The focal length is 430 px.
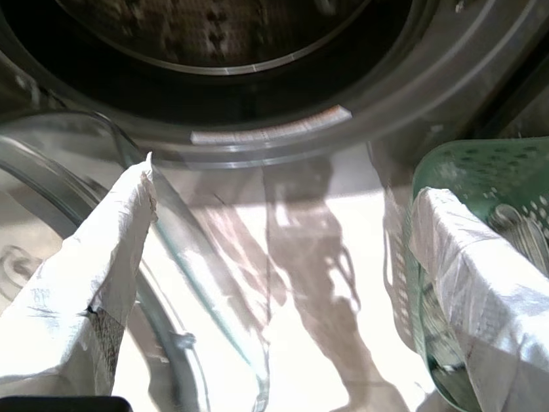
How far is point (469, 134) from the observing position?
668 mm

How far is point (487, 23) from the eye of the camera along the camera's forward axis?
43.5 centimetres

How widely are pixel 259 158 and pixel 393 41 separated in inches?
10.98

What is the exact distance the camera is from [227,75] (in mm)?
634

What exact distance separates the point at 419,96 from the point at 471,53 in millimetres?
82

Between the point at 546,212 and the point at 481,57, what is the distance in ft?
1.31

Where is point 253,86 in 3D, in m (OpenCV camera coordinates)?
(-0.032, -0.175, 0.624)

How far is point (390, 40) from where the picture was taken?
0.48 m

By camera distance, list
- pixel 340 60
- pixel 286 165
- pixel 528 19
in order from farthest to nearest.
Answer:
pixel 286 165 > pixel 340 60 > pixel 528 19

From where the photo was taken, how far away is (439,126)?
2.044ft

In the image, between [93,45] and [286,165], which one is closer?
[93,45]

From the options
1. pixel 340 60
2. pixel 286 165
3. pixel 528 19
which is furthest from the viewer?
pixel 286 165

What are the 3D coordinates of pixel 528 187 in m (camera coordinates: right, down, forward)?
(0.444, -0.031, 0.773)

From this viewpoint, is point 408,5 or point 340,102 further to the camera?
point 340,102

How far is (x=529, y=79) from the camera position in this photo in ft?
1.75

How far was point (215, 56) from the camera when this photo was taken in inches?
25.21

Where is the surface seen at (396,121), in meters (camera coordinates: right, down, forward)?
(0.165, -0.116, 0.595)

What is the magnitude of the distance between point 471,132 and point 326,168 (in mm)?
225

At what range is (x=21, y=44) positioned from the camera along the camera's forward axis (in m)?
0.44

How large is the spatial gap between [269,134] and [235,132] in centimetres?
5.2

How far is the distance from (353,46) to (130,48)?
1.015ft

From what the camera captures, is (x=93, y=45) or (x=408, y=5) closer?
(x=408, y=5)

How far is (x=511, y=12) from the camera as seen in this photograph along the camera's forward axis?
1.354 ft
